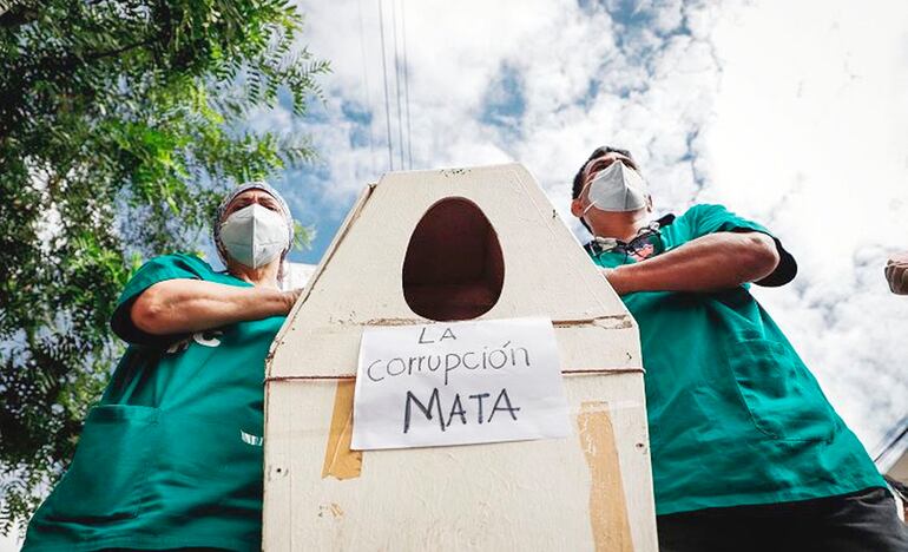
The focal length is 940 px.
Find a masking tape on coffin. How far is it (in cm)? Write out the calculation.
Pixel: (342, 437)
Endpoints: (340, 479), (343, 380)
Apparent size = sqrt((343 - 340)^2 + (479 - 380)^2) = 99 px
Physical size: about 13.6 cm
Distance = focal length * physical size / apparent size = 940 * 13.6 / 99 = 129.1 cm
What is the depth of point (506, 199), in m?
1.557
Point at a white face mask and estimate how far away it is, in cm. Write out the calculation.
Pixel: (255, 235)
Endpoints: (221, 236), (288, 235)
Apparent size = sqrt((288 - 221)^2 + (236 - 235)^2) = 67 px
Physical size: about 15.0 cm
Distance = focal length * physical size / apparent size = 940 * 15.0 / 67 = 210.4 cm
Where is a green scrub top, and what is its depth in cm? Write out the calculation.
Pixel: (734, 392)
Endpoints: (656, 236), (788, 500)
Apparent size = sqrt((788 - 656)^2 + (500 - 236)^2) = 295 px
Physical size: about 50.5 cm
Distance = focal length * physical size / apparent size = 940 * 50.5 / 295 = 160.9 cm
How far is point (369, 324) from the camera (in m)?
1.404
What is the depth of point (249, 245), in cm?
209.3
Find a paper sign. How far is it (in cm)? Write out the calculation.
Pixel: (458, 385)
Endpoints: (356, 392), (559, 375)
Apparent size = sqrt((559 - 356)^2 + (392 - 375)^2) = 204 px
Physical size: about 28.9 cm
Distance = focal length * physical size / apparent size = 940 * 28.9 / 204 = 133.2 cm
